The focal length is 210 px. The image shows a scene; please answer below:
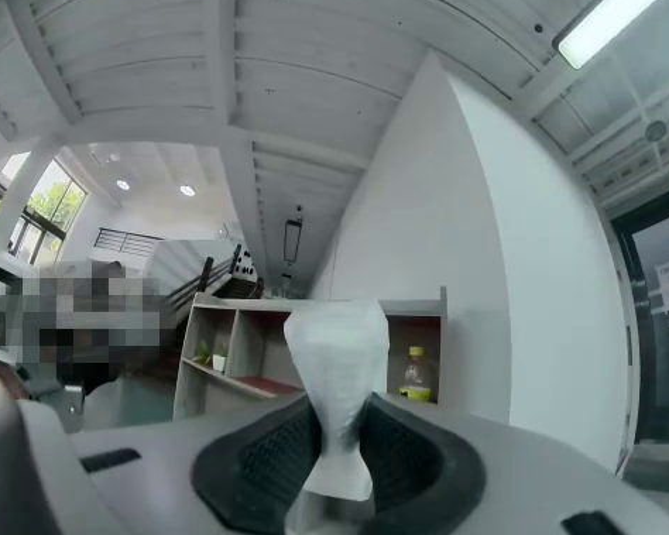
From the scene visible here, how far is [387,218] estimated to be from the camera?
1113 mm

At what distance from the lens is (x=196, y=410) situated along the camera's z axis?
26.58 inches

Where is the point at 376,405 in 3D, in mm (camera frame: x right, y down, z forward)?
(20, 66, 88)

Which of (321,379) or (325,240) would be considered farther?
(325,240)

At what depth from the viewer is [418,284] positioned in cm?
67.5

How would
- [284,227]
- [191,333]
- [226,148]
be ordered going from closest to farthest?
[191,333] → [226,148] → [284,227]

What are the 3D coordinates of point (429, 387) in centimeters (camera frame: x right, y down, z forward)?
(18.7, 23.3, 35.4)

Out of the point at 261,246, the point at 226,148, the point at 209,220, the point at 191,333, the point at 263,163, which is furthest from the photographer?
the point at 209,220

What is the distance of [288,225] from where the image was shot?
252.7 cm

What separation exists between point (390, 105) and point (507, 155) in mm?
1158

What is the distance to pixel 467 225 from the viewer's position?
50.4 centimetres

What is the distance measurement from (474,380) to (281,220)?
10.069ft

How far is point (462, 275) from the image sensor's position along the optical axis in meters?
0.49

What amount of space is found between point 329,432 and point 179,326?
4.77 meters

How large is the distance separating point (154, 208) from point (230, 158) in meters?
4.87

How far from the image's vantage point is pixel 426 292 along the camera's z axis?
0.62m

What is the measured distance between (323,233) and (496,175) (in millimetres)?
2797

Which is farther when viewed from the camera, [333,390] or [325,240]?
[325,240]

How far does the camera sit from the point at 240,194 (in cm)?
242.3

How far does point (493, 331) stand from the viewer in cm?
35.6

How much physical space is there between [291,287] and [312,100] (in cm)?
427.1

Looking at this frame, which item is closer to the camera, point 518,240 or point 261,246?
point 518,240

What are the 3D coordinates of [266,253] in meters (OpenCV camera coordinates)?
(-1.330, -0.286, 4.082)
